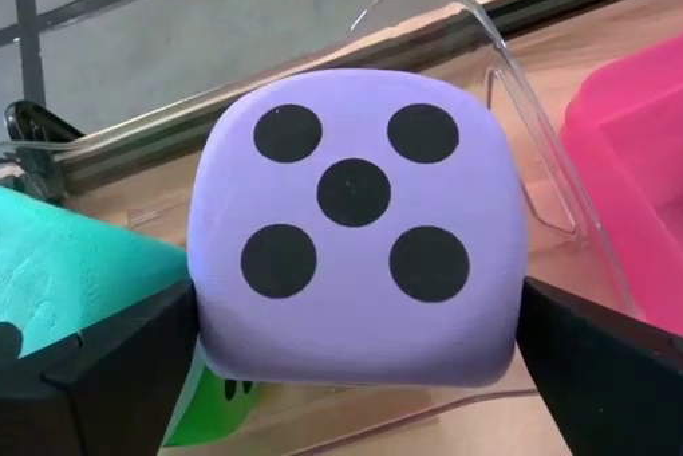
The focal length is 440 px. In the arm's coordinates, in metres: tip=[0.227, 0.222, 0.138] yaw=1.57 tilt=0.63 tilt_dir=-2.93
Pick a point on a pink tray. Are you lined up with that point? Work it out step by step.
Pink tray: pixel (668, 203)
Spot straight below the gripper: (357, 294)
Offset right in the image: about 0.168 m
Offset up in the image: about 0.063 m
Image right, in the arm's axes = (cos(yaw), sin(yaw)) = (cos(1.57), sin(1.57)) = (0.001, 1.000)
Image up, in the arm's axes = (-sin(yaw), cos(yaw)) = (-1.000, 0.001)
Move = offset right * image right + offset up * image up = 0.168 * (0.001, 1.000) + 0.063 * (-1.000, 0.001) = (-0.063, 0.168) m
New position = tip + move = (0.227, 0.222) + (-0.063, 0.168) = (0.164, 0.390) m
Distance to move = sqrt((-0.063)^2 + 0.168^2) = 0.179 m
Lined up (within 0.02 m)? 0.179 >= 0.02, so no
